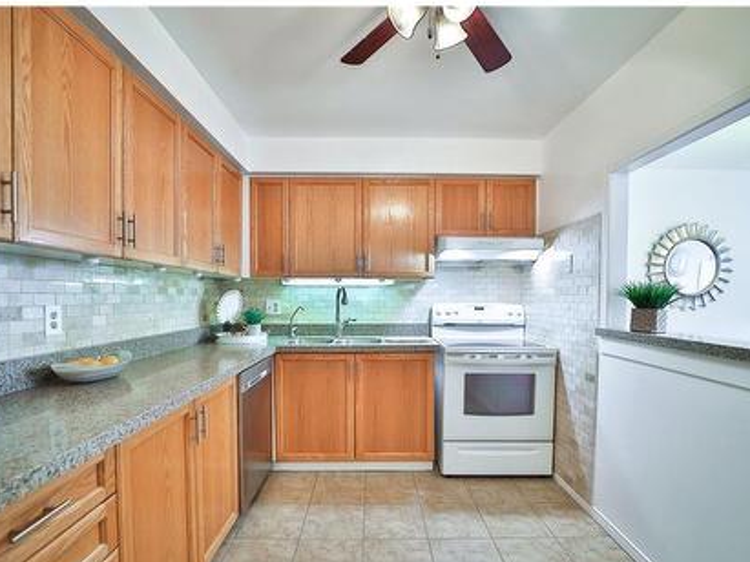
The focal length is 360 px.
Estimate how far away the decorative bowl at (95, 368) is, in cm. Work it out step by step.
Edges: (50, 371), (131, 358)
Physical size ~ 29.6 cm
Size in the image = sqrt((131 - 50)**2 + (371 - 358)**2) = 82 px
Depth = focal length * physical size / size in the image = 360 * 29.6 / 82 = 130.0 cm
